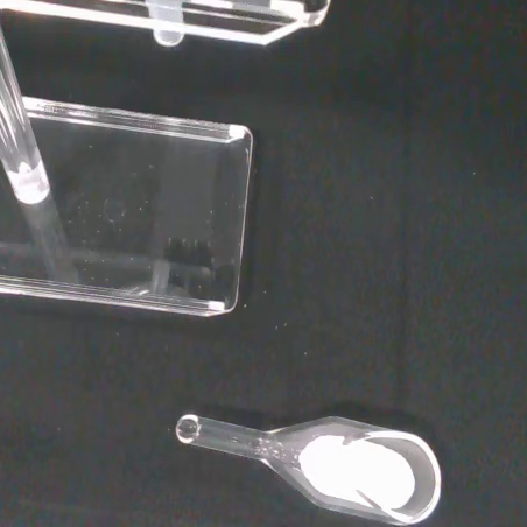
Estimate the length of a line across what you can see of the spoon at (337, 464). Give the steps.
Actual size ≈ 10.7 cm
Opposite edges: (176, 429), (440, 487)
Apparent size = sqrt((440 - 176)^2 + (487 - 429)^2) = 270 px
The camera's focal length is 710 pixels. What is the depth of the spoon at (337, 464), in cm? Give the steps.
Depth = focal length * actual size / apparent size = 710 * 10.7 / 270 = 28.1 cm
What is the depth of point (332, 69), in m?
0.373
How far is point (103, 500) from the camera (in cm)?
28.5
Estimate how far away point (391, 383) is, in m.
0.311
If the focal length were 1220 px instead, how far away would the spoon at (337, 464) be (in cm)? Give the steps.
Depth = focal length * actual size / apparent size = 1220 * 10.7 / 270 = 48.3 cm
